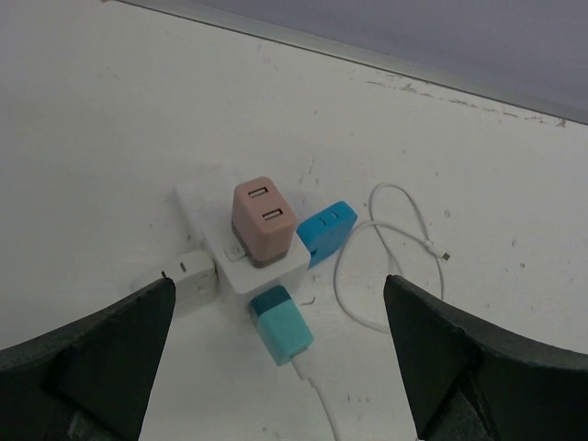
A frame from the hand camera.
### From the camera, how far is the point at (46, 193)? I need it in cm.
28.7 cm

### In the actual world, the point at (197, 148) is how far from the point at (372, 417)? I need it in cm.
29.0 cm

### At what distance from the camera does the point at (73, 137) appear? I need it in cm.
30.3 cm

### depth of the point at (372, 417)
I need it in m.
0.315 m

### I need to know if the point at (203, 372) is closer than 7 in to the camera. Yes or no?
No

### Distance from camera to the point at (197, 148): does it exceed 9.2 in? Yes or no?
Yes

